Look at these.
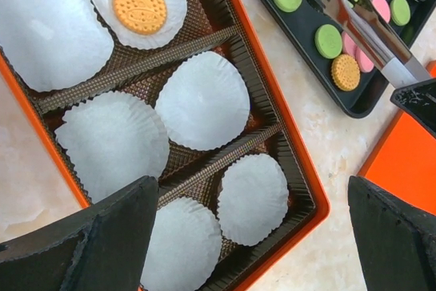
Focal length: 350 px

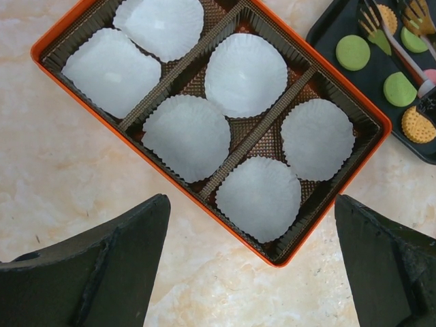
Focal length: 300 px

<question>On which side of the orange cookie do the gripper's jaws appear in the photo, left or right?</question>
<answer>left</answer>
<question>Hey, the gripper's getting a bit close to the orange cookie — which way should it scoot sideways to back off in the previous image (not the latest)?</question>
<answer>right</answer>
